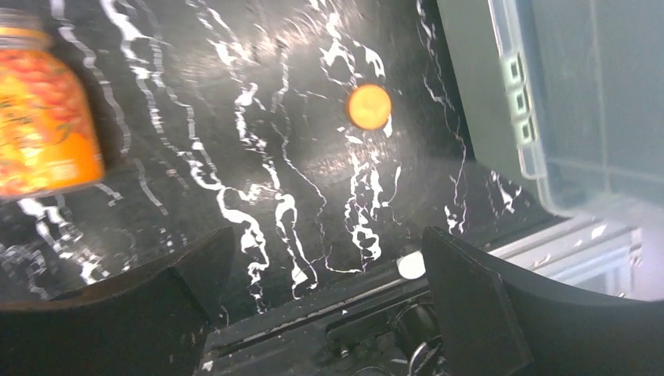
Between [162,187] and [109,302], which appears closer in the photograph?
[109,302]

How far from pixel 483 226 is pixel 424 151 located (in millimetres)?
114

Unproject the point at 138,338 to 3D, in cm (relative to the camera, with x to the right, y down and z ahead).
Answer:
(-4.3, 3.3, 7.5)

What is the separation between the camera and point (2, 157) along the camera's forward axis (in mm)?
206

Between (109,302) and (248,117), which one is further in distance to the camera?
(248,117)

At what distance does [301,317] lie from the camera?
35.5 cm

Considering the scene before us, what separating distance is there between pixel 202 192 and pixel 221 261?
0.183m

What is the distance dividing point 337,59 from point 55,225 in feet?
0.910

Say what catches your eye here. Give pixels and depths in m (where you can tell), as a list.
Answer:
- clear lidded plastic box (580, 103)
- loose orange bottle cap (368, 106): 0.295 m

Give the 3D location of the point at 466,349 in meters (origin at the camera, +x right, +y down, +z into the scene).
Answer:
(0.040, 0.048, 0.101)

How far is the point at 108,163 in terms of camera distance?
27.8 cm

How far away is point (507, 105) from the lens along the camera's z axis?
0.217 metres

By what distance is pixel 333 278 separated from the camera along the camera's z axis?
13.72 inches

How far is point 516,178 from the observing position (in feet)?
0.840

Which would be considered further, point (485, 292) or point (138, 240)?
point (138, 240)

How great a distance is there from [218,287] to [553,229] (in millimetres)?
395

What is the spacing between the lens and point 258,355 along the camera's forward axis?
14.09 inches

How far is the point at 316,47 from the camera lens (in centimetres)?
28.6
